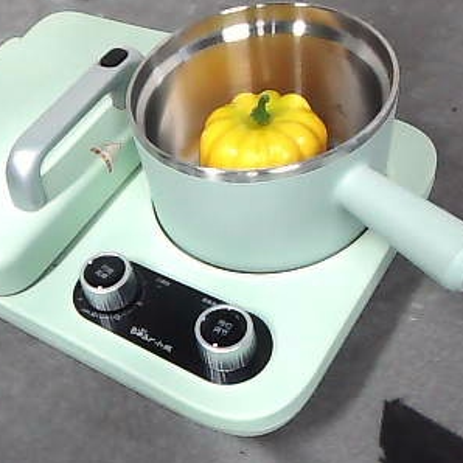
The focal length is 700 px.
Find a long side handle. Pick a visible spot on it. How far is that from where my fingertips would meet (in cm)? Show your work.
Where the fingertips would meet: pixel (143, 427), depth ≈ 12.3 cm
Long side handle: pixel (111, 73), depth ≈ 47.0 cm
Forward = object depth - fingertip depth = 47.0 - 12.3 = 34.7 cm
Right of the fingertips ≈ -1.9 cm
Down from the fingertips ≈ -15.4 cm
Straight-line distance = √(forward² + right² + down²) = √(34.7² + (-1.9)² + (-15.4)²) = 38.0 cm
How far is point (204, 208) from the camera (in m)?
0.397
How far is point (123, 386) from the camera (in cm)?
46.1
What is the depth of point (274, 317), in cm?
40.7
